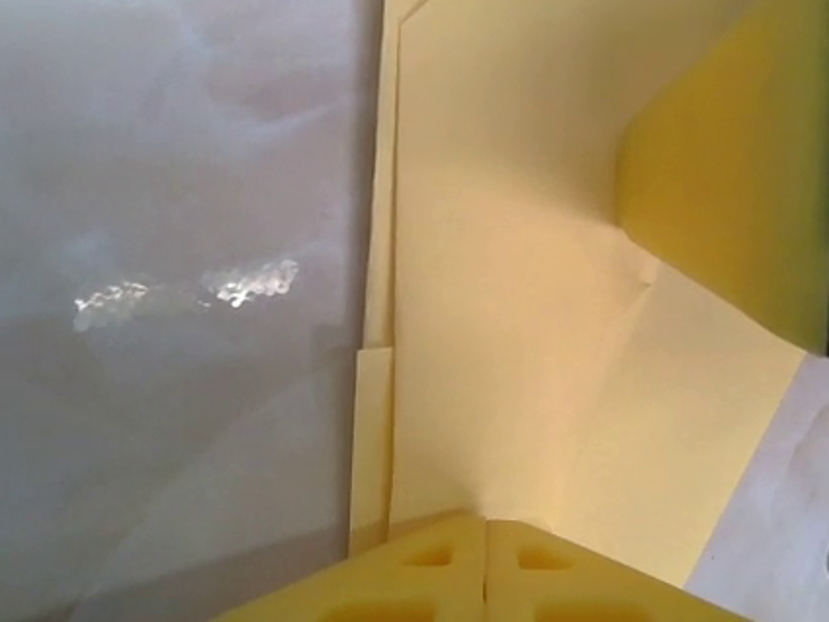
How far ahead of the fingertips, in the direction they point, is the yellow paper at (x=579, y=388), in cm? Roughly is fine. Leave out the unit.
2

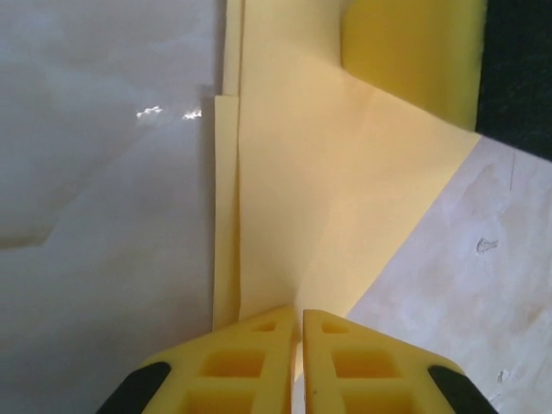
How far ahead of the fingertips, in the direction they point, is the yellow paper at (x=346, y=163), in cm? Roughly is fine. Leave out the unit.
2

